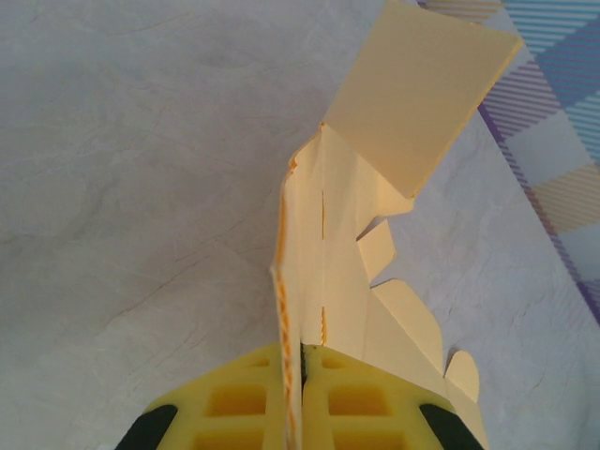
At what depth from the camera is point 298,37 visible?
1.134 ft

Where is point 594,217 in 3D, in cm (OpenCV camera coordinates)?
(45.4, -1.2, 55.1)

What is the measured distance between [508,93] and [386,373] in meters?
0.64

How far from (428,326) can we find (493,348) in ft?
0.33

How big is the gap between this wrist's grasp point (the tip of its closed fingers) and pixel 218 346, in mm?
125

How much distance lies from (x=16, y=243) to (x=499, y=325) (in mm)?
411

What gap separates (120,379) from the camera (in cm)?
17.3

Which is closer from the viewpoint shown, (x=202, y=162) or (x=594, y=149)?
(x=202, y=162)

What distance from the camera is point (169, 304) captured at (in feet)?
0.65

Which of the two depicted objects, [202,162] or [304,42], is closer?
[202,162]

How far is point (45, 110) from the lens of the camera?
194mm

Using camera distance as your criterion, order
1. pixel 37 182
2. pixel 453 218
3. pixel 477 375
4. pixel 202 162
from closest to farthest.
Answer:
pixel 37 182
pixel 202 162
pixel 477 375
pixel 453 218

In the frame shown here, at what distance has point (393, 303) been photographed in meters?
0.30

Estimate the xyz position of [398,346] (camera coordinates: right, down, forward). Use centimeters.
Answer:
(8.1, 9.3, 28.3)

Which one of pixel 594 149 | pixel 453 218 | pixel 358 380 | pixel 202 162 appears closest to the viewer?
pixel 358 380

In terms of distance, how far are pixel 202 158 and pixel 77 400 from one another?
0.15 meters

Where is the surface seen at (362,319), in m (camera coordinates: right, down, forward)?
(0.050, 0.068, 0.270)

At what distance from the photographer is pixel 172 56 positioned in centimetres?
25.4

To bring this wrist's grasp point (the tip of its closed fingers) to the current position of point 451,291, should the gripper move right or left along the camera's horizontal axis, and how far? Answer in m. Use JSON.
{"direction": "right", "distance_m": 0.148}

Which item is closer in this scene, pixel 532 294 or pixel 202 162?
pixel 202 162

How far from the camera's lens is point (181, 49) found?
0.855ft

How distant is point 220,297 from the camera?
0.21 meters

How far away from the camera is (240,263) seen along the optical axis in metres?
0.23

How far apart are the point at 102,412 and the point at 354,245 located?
18.9 cm

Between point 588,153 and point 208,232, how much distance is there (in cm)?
57.9

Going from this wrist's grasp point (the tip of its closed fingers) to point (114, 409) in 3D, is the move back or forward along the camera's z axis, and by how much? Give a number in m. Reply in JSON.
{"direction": "forward", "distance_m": 0.075}

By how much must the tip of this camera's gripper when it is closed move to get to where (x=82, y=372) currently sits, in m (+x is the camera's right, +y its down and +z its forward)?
(-0.097, 0.031, 0.073)
